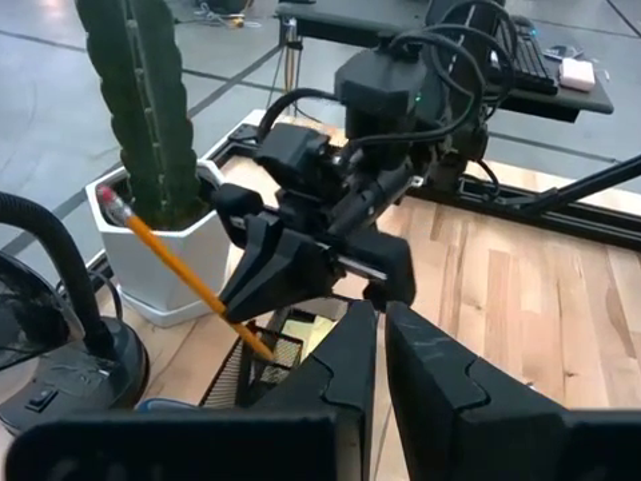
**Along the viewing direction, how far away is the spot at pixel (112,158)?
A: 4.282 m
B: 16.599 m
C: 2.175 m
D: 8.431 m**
C

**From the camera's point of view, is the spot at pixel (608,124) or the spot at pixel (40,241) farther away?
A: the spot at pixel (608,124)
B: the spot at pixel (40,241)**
A

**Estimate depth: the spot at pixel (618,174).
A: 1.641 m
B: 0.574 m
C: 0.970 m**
B

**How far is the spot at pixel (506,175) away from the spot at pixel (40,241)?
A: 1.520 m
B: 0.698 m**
B

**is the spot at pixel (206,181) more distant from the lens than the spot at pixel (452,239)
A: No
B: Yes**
A

